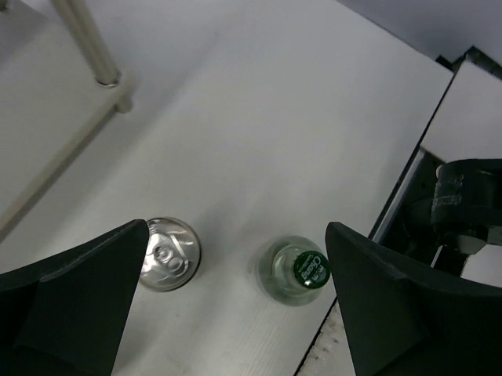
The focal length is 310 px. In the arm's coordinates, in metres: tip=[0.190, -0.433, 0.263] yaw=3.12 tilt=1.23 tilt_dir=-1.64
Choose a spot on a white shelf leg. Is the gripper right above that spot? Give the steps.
White shelf leg: at (103, 66)
Where the gripper would land: (217, 271)
Error right in the picture ≈ -0.128 m
Error up in the picture ≈ 0.192 m
Picture right, in the arm's axes = (cos(yaw), sin(yaw)) = (cos(3.12), sin(3.12)) = (-1.000, 0.022)
Picture up, in the arm's axes = (-sin(yaw), cos(yaw)) = (-0.022, -1.000)
Move = error right × picture right + error up × picture up = -0.128 × (-1.000, 0.022) + 0.192 × (-0.022, -1.000) = (0.124, -0.195) m
New position = tip + move = (0.190, -0.433) + (0.124, -0.195) = (0.314, -0.628) m
Length of the move = √(0.124² + (-0.195)²) = 0.231 m
Lined up (within 0.02 m)? 0.231 ≥ 0.02, so no
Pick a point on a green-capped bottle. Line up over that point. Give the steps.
Green-capped bottle: at (292, 268)
Where the gripper would land: (217, 271)
Error right in the picture ≈ 0.047 m
Error up in the picture ≈ -0.011 m
Picture right, in the arm's axes = (cos(yaw), sin(yaw)) = (cos(3.12), sin(3.12)) = (-1.000, 0.022)
Picture up, in the arm's axes = (-sin(yaw), cos(yaw)) = (-0.022, -1.000)
Move = error right × picture right + error up × picture up = 0.047 × (-1.000, 0.022) + (-0.011) × (-0.022, -1.000) = (-0.047, 0.012) m
New position = tip + move = (0.190, -0.433) + (-0.047, 0.012) = (0.143, -0.421) m
Length of the move = √((-0.047)² + 0.012²) = 0.049 m
Lined up before the move (within 0.02 m)? 0.049 ≥ 0.02, so no
